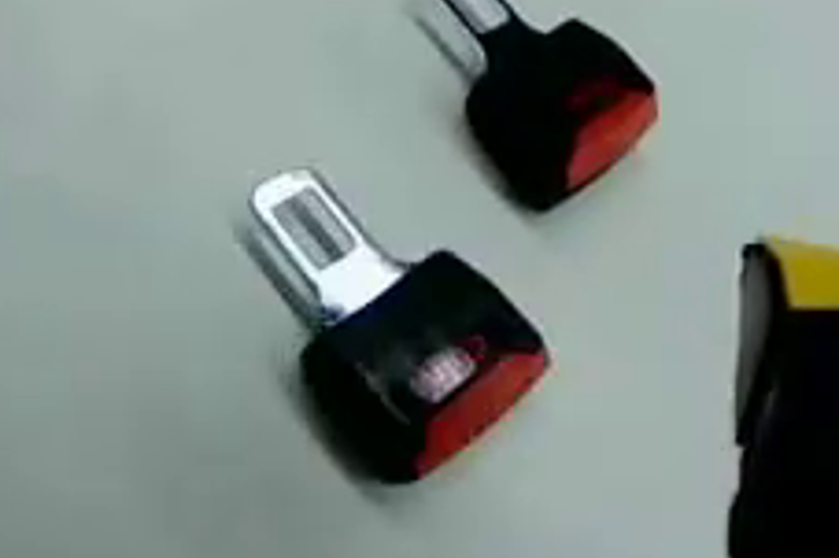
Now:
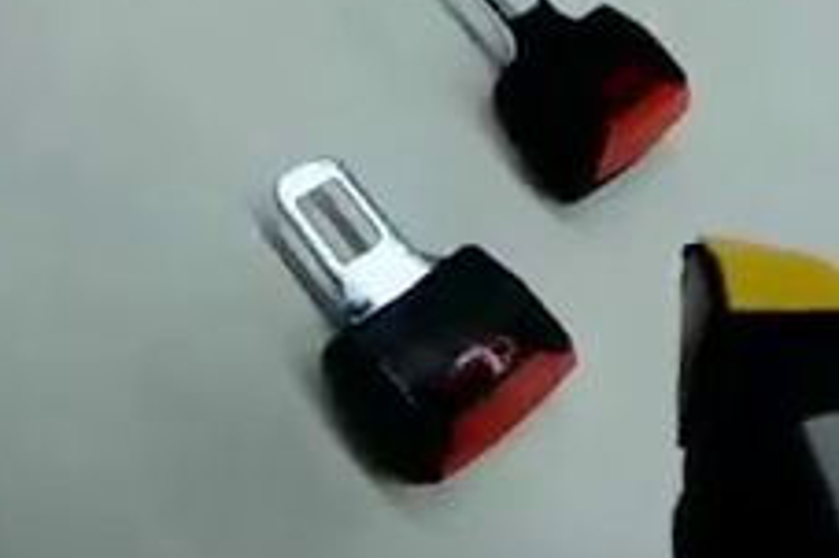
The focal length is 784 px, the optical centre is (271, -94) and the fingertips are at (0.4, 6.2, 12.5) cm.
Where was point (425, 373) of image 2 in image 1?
[400, 375]
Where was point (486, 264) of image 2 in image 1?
[458, 268]
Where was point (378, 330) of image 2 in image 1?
[353, 333]
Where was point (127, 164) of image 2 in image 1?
[108, 177]
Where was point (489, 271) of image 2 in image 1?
[461, 275]
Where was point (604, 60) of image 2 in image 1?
[573, 72]
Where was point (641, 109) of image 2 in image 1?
[610, 118]
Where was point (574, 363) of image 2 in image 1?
[547, 365]
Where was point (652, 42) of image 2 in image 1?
[620, 53]
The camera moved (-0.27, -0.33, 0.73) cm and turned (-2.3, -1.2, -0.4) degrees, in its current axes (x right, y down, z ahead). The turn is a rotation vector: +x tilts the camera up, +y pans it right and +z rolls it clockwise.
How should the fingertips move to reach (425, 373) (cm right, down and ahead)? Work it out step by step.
In image 1: (400, 375)
Lens distortion: significant, but it mostly cancels in the depth
Without the rotation = (400, 375) rotated by (2.3, 1.2, 0.4) degrees = (411, 336)
Parallax in y = 336 − 373 = -37 px
Pixels from centre = 336 − (-94) = 430 px
Depth = (focal length × move down − pixels from centre × move ahead) ÷ parallax = (784 × (-0.33) − 430 × 0.73) ÷ (-37) = (-258.72 − 313.9) ÷ (-37) = -572.62 ÷ (-37) = 15.5 cm
Right of the camera ≈ 3.6 cm
Down from the camera ≈ 10.8 cm
From the fingertips = (right, down, depth) − fingertips = (3.6, 10.8, 15.5) − (0.4, 6.2, 12.5) = (3.2, 4.6, 3.0) cm
Between the fingers? no
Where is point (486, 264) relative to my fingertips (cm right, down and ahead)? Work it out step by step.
In image 1: (458, 268)
Lens distortion: significant, but it mostly cancels in the depth
Without the rotation = (458, 268) rotated by (2.3, 1.2, 0.4) degrees = (470, 234)
Parallax in y = 234 − 264 = -30 px
Pixels from centre = 234 − (-94) = 328 px
Depth = (focal length × move down − pixels from centre × move ahead) ÷ parallax = (784 × (-0.33) − 328 × 0.73) ÷ (-30) = (-258.72 − 239.44) ÷ (-30) = -498.16 ÷ (-30) = 16.6 cm
Right of the camera ≈ 5.1 cm
Down from the camera ≈ 8.4 cm
From the fingertips = (right, down, depth) − fingertips = (5.1, 8.4, 16.6) − (0.4, 6.2, 12.5) = (4.7, 2.2, 4.1) cm
Between the fingers? no
